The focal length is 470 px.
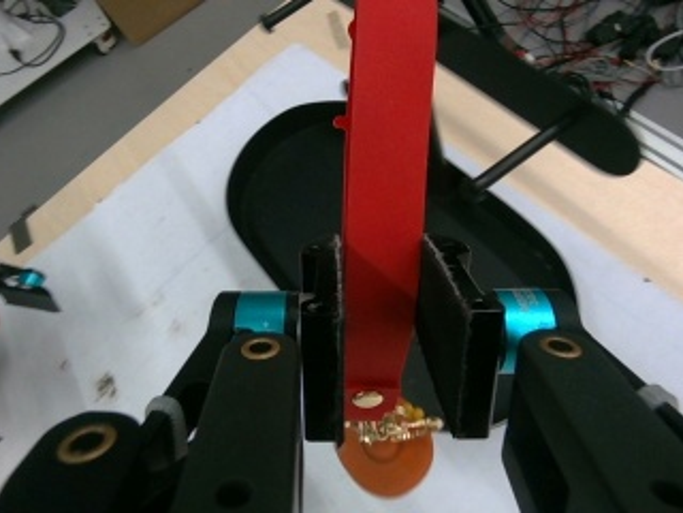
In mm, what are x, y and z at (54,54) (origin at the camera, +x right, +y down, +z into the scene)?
(-1029, -723, 1629)

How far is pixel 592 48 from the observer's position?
1129 millimetres

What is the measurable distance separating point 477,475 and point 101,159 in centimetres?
48.9

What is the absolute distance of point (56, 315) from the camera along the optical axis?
415mm

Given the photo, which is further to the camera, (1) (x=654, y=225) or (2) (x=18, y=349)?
(2) (x=18, y=349)

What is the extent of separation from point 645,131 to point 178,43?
1451mm

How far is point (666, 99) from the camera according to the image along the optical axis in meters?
1.020

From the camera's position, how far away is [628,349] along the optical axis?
281 mm

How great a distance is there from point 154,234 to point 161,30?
1545 mm

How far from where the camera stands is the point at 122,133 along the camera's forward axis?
4.869 ft

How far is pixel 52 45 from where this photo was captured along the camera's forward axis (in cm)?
165.8

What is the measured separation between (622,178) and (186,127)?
0.415m

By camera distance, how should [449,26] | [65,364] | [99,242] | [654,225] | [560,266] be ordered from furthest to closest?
[99,242] > [65,364] > [654,225] > [560,266] > [449,26]

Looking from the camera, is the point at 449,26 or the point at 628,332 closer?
the point at 449,26

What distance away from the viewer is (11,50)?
1718 millimetres

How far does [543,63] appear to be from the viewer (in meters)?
1.152

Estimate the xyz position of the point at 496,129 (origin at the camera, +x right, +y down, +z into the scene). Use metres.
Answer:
(0.130, -0.107, 0.391)
